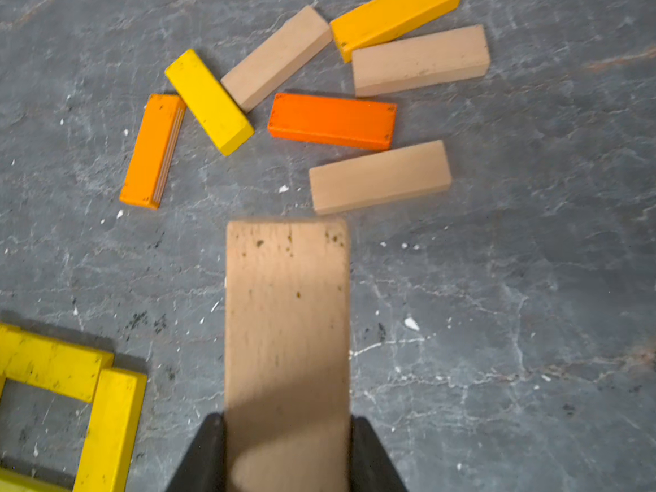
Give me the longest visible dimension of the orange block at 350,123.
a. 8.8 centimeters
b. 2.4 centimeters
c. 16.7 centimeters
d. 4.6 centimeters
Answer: a
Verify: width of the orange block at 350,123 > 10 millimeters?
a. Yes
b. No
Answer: a
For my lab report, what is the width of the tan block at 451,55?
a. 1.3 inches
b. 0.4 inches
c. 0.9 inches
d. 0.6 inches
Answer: a
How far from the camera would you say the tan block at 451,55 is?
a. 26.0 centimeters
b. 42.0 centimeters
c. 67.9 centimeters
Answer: a
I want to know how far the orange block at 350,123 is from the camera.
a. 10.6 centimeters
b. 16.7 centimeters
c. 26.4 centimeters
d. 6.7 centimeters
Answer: c
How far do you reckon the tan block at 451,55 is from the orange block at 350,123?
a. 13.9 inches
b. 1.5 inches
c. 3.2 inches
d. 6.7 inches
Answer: c
